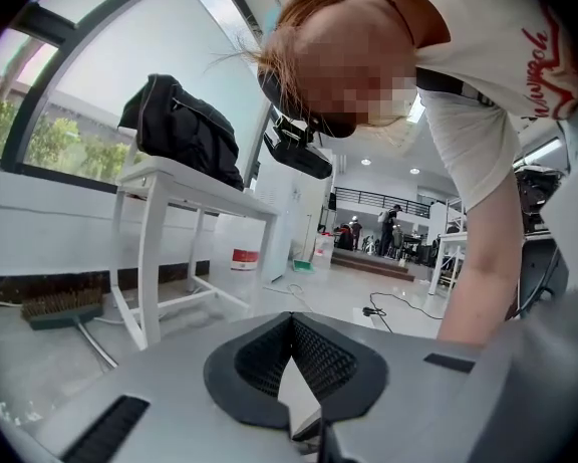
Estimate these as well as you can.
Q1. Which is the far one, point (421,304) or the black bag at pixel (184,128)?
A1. point (421,304)

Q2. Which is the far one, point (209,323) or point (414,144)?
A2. point (414,144)

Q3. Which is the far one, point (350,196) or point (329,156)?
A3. point (350,196)

